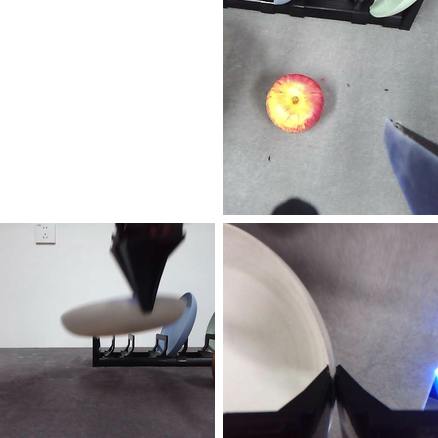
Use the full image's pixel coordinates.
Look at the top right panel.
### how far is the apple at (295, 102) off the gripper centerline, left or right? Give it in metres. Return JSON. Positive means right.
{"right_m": 0.005}

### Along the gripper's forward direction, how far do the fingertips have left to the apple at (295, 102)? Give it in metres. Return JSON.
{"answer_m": 0.188}

